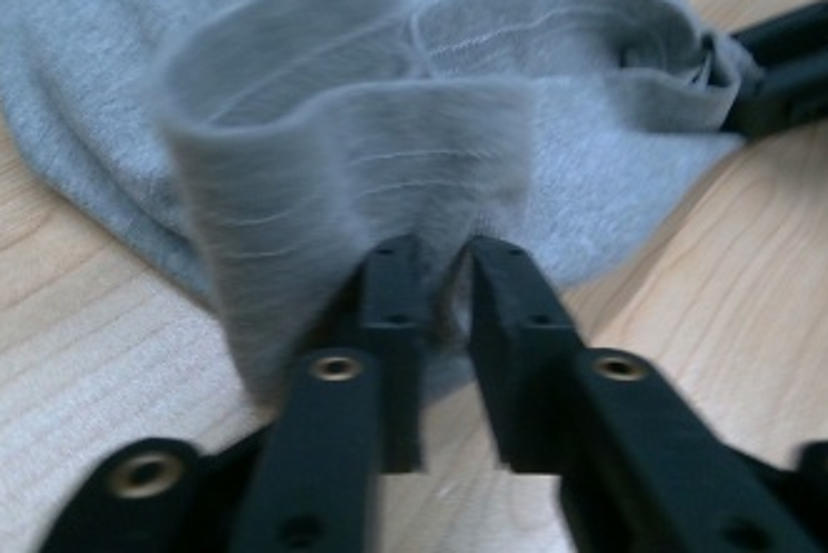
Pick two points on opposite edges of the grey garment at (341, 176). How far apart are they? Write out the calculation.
True size ≈ 18.5 cm
Edge pixels: (43, 176), (699, 176)
Size in the image = 699 - 43 = 656 px
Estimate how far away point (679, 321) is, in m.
0.150
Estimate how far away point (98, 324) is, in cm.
12.3
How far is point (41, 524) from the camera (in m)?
0.101
